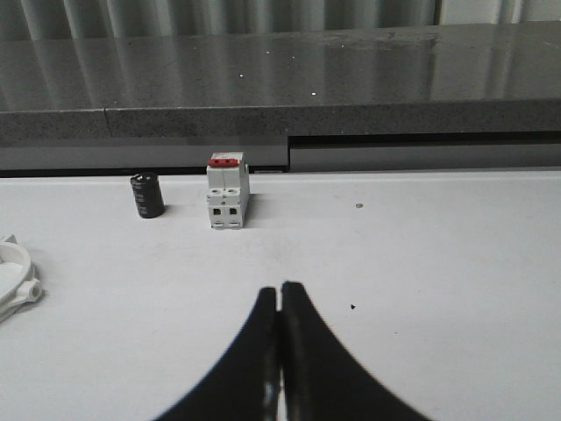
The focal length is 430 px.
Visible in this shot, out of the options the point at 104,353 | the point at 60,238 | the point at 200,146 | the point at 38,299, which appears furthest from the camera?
the point at 200,146

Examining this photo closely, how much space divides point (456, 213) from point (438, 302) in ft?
0.49

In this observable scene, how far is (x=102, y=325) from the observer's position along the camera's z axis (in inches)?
14.00

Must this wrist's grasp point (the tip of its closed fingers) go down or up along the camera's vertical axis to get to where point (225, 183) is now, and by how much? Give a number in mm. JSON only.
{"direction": "up", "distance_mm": 49}

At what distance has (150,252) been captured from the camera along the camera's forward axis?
1.451ft

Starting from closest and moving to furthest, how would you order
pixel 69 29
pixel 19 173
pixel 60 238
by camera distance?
pixel 60 238
pixel 19 173
pixel 69 29

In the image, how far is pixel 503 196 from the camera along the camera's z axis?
50.3 centimetres

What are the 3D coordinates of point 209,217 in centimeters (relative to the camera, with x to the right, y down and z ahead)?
(-7.3, 1.9, 46.3)

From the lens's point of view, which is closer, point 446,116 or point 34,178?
point 446,116

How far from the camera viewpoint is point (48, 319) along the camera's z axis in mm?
366

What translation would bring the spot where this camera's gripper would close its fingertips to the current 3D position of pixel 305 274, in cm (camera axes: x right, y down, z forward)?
(2.3, 3.6, 28.3)

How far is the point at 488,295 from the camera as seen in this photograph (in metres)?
0.36

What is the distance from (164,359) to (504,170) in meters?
0.47

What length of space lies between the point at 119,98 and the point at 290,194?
0.873ft

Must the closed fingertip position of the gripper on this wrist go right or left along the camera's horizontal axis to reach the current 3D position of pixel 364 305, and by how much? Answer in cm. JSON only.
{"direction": "right", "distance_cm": 6.9}

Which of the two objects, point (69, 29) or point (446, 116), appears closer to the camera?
point (446, 116)

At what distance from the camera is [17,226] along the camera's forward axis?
504 millimetres

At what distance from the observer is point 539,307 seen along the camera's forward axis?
0.35 meters

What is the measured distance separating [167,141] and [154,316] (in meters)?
0.27

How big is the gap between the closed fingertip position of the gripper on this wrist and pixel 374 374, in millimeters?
216

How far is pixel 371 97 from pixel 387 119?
3.9 centimetres

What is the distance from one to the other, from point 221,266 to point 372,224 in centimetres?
17.1

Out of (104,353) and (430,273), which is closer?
(104,353)

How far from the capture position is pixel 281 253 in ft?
1.41

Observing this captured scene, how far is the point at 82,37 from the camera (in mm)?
1062

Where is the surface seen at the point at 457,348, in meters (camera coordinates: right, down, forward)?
(0.131, 0.108, 0.318)

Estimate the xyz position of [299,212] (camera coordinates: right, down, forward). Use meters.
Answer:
(0.025, 0.014, 0.496)
